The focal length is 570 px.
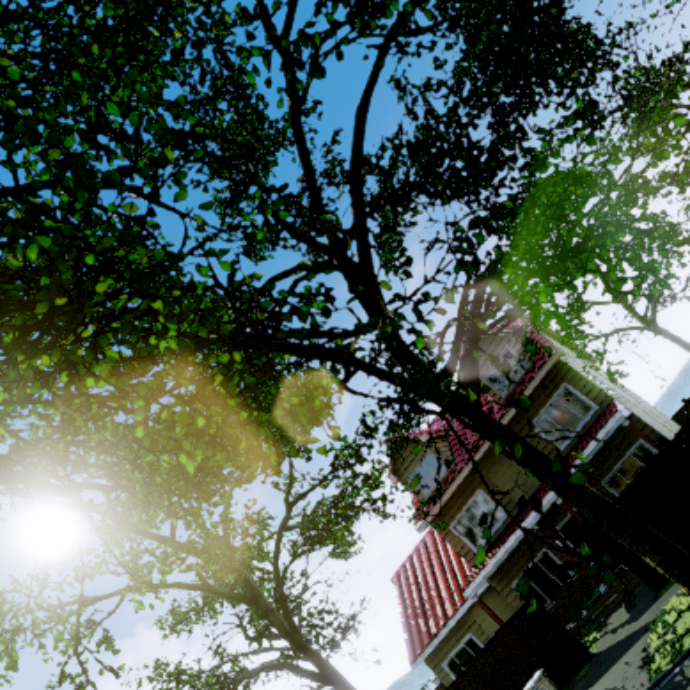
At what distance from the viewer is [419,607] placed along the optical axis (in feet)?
76.0

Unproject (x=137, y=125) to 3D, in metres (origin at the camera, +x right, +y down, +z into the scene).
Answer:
(-2.20, -2.34, 6.43)

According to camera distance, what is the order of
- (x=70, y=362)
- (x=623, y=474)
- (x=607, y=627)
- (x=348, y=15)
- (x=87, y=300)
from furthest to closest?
(x=623, y=474) → (x=607, y=627) → (x=348, y=15) → (x=70, y=362) → (x=87, y=300)

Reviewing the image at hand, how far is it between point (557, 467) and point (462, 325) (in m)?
7.52

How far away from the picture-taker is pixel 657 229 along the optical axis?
931 cm

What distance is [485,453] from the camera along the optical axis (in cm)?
2026

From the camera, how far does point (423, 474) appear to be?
21.7 meters

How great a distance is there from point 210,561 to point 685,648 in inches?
606

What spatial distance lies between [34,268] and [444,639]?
21.0 meters

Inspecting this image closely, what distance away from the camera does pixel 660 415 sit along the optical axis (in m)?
22.6

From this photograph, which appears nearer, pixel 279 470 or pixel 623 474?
pixel 279 470

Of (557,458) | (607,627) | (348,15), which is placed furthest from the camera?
(607,627)

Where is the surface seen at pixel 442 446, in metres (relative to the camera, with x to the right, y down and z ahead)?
(3.90, 4.04, 21.92)

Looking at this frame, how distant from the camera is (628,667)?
1064 centimetres

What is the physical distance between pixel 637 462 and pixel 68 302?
56.9ft

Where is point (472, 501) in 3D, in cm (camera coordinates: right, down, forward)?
(481, 587, 2058)

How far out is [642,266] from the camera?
960cm

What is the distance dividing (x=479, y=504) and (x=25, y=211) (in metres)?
18.1

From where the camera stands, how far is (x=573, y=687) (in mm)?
13131

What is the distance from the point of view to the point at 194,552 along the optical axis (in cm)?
2088

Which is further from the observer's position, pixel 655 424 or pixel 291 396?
pixel 655 424

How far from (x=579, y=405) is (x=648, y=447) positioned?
2.52 metres
